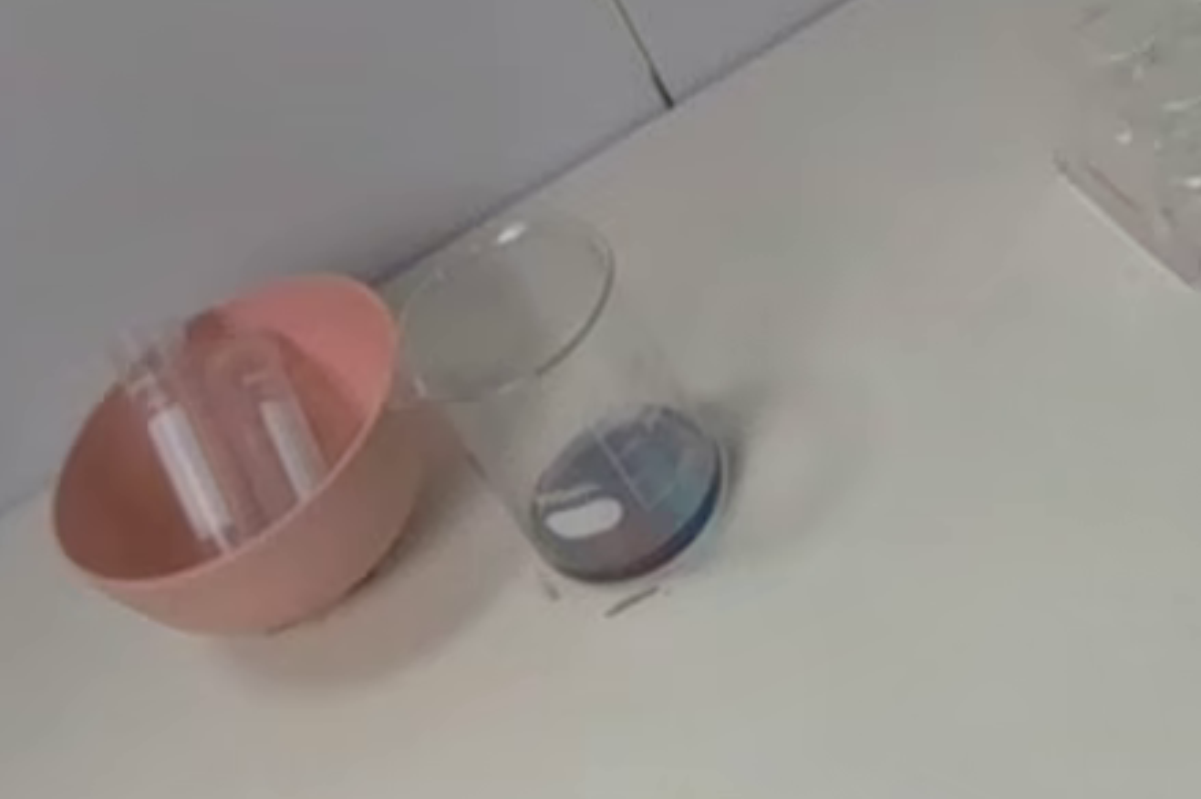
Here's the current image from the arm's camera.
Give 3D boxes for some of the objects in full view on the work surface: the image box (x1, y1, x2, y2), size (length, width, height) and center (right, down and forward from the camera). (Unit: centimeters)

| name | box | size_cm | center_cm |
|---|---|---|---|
| clear glass beaker | [399, 211, 725, 580] | [8.7, 7.6, 8.8] | [-1.1, 0.3, 61.3] |

